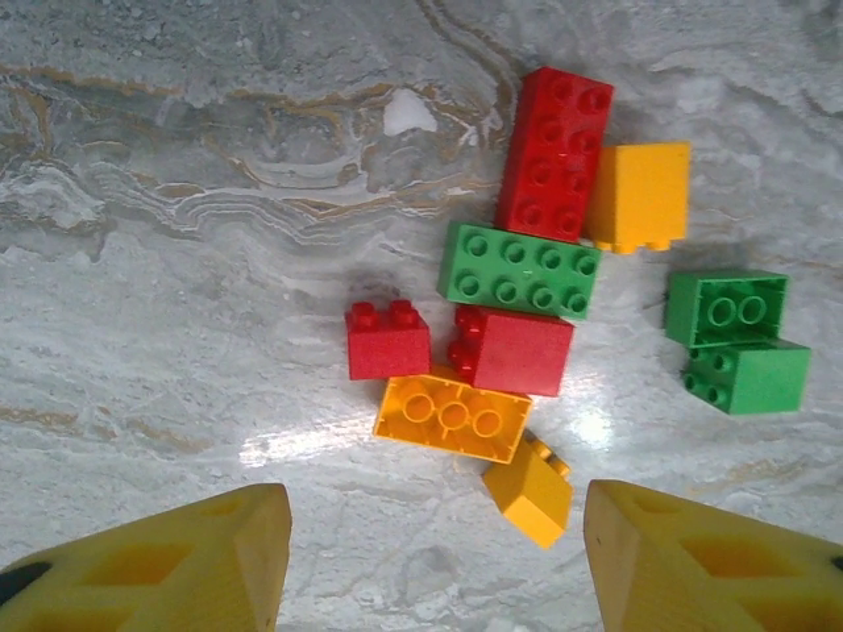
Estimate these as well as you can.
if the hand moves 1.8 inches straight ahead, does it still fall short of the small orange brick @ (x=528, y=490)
yep
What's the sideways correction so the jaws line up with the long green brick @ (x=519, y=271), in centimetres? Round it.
right: 3 centimetres
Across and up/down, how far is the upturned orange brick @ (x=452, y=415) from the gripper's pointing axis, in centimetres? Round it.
right: 1 centimetre, down: 6 centimetres
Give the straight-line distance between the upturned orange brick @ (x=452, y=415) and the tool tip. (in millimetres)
134 millimetres
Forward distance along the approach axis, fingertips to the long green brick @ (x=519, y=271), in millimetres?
132 millimetres
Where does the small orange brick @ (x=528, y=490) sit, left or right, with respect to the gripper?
right
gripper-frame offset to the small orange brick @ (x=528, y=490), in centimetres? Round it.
right: 4 centimetres, down: 10 centimetres and forward: 10 centimetres
